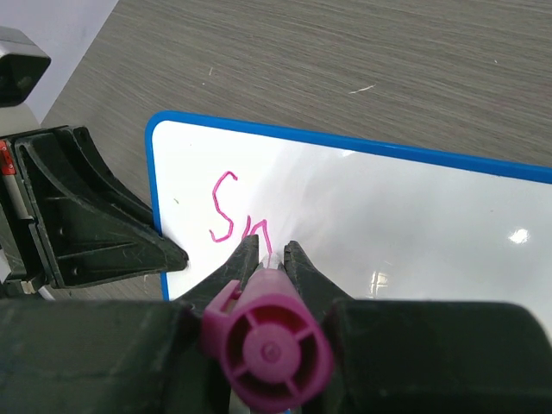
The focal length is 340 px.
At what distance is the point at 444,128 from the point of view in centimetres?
28.9

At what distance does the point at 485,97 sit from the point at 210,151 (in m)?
0.240

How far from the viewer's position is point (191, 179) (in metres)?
0.206

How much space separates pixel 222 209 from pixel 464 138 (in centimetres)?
21.4

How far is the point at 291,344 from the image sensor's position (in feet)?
0.176

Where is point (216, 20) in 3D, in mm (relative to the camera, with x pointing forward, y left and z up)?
(420, 77, 233)

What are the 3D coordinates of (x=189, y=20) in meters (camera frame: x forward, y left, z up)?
(0.438, 0.115, 0.244)

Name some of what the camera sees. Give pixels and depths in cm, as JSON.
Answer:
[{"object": "board", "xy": [405, 216], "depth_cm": 16.0}, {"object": "magenta marker", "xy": [267, 349], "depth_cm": 5.4}]

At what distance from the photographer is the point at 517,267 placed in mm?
149

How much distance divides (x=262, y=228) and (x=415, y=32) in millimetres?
259

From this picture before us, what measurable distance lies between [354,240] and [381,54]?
232mm

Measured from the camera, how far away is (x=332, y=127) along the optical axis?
1.076 feet

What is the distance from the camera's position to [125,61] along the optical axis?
0.466 meters

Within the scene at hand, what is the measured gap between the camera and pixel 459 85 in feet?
0.960

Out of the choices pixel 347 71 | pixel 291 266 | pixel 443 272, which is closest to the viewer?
pixel 291 266

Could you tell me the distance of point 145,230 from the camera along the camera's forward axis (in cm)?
22.9

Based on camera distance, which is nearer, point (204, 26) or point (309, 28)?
point (309, 28)

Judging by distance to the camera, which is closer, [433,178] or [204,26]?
[433,178]
